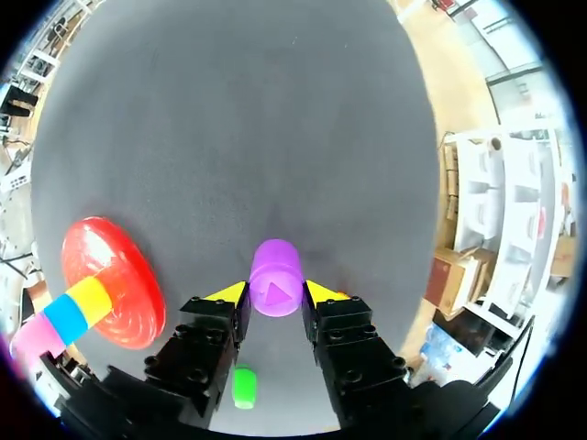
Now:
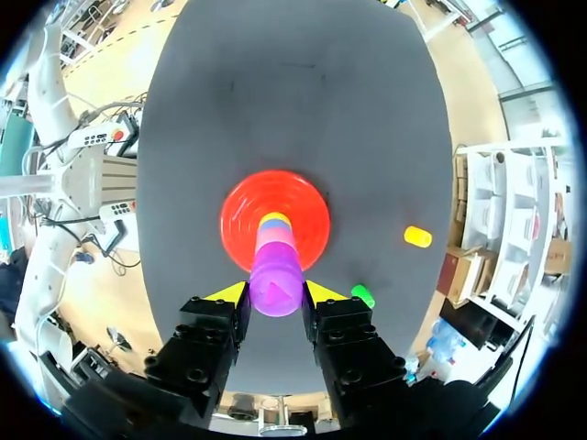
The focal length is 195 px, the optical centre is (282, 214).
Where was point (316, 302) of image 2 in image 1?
on the gripper
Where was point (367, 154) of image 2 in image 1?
[199, 170]
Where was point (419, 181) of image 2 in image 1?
[340, 207]
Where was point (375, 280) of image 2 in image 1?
[264, 365]
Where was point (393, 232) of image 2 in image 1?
hidden
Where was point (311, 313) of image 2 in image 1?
on the gripper
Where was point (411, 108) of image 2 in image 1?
[318, 59]
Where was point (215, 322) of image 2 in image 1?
on the gripper
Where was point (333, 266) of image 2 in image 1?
hidden
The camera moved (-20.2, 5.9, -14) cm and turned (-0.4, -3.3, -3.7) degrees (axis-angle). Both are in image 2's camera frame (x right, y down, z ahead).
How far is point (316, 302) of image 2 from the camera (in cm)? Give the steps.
Match in image 1: it moves with the camera, so can't triangulate
Depth ≈ 10.5 cm
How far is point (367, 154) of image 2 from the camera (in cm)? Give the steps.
Match in image 1: (199, 170)
Lens distortion: too large to triangulate
Depth ≈ 29.5 cm
